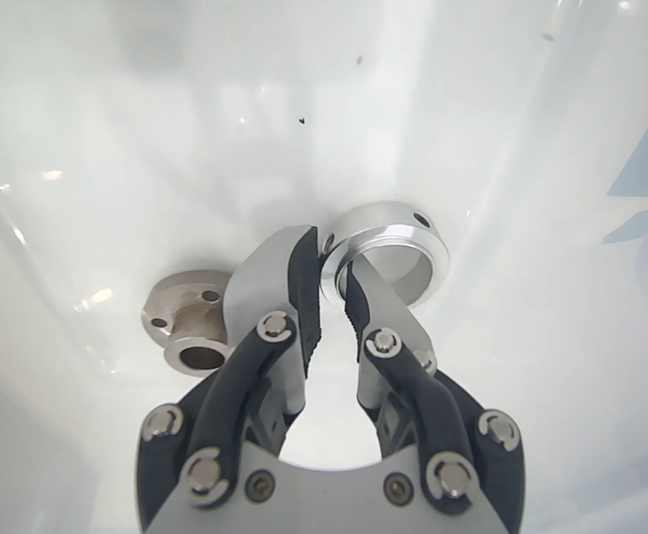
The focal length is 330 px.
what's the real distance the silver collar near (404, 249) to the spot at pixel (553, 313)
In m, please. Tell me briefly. It comes to 0.109 metres.
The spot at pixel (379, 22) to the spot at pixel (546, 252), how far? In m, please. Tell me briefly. About 0.117 metres.
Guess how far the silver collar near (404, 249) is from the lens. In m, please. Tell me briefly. Somewhere near 0.125 metres.
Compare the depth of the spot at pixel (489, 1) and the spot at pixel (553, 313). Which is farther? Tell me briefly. Probably the spot at pixel (553, 313).
